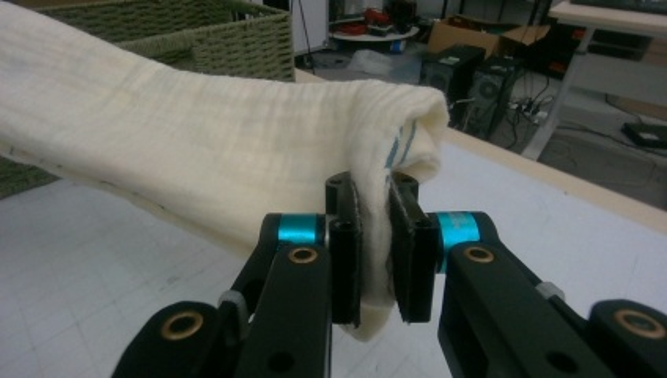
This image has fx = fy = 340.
please estimate depth for the spot at column 414, row 46
Give it in cm. ~298.8 cm
For my depth test, please say which of the spot at column 612, row 66 and the spot at column 343, row 260 is the farther object. the spot at column 612, row 66
What is the depth value of the spot at column 60, row 309? Give it in cm. ~24.3 cm
